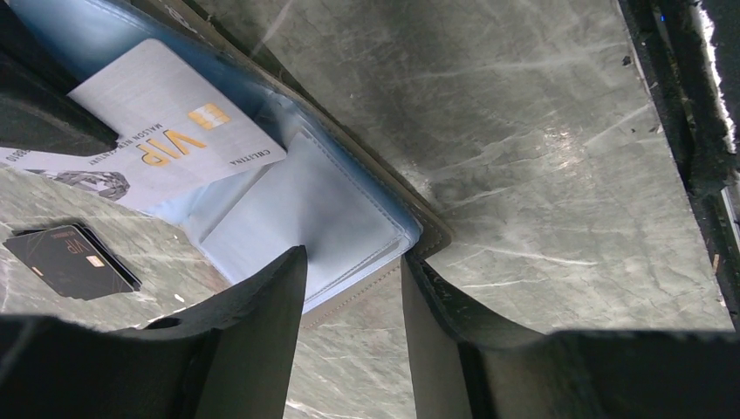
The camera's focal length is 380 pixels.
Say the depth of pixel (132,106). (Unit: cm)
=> approximately 11.3 centimeters
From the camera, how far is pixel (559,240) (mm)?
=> approximately 129 millimeters
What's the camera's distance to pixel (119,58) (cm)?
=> approximately 9.9 centimeters
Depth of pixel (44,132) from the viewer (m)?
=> approximately 0.106 meters
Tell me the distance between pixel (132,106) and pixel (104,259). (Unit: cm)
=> approximately 15.4 centimeters
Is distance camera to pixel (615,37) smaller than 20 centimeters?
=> yes
